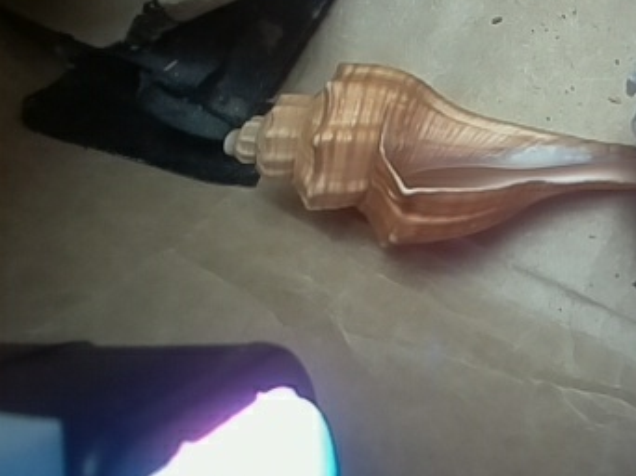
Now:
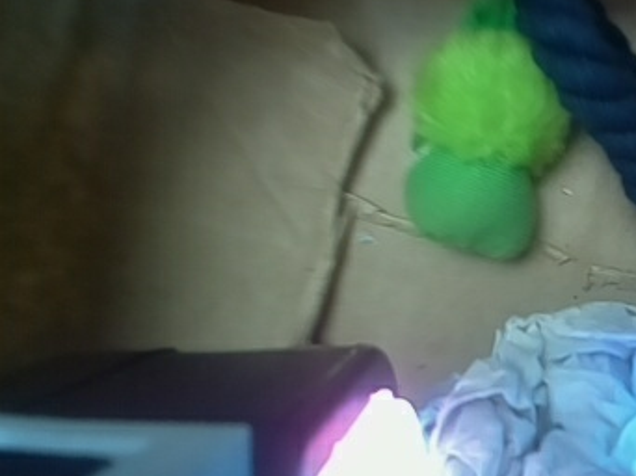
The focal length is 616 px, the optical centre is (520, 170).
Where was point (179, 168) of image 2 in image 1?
out of view
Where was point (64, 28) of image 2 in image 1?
out of view
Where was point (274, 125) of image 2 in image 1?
out of view
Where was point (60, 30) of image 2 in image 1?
out of view
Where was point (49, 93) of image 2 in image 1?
out of view
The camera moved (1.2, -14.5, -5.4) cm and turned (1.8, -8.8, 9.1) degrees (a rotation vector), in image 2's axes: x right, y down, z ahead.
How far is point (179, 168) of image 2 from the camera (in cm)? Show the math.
In image 1: out of view, so can't triangulate
Estimated depth ≈ 19.6 cm
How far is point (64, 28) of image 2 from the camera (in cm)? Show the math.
In image 1: out of view, so can't triangulate
Estimated depth ≈ 18.4 cm
